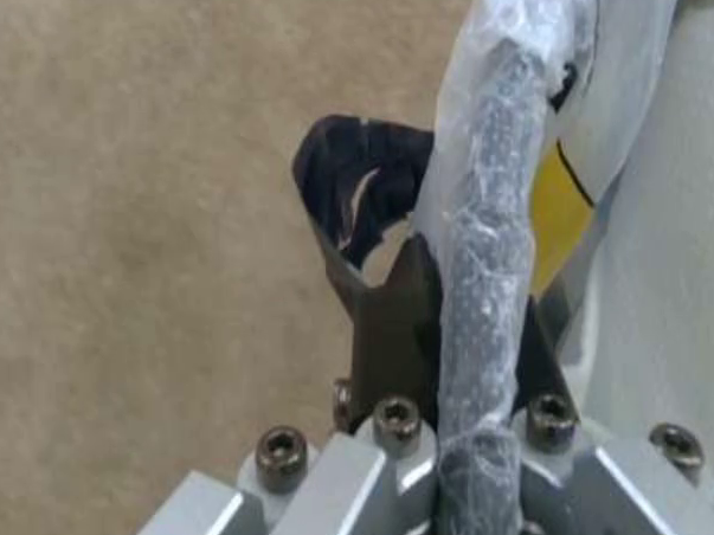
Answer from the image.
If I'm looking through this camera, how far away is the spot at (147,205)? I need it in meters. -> It's about 0.442 m away.
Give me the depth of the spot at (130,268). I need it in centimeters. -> Maybe 42.6 cm.
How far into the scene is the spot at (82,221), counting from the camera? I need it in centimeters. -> It's about 43.6 cm away.
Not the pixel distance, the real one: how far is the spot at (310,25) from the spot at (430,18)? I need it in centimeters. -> Just about 10.5 cm.
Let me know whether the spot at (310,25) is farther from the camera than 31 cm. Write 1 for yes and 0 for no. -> 1
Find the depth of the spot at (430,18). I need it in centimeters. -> Close to 51.0 cm.
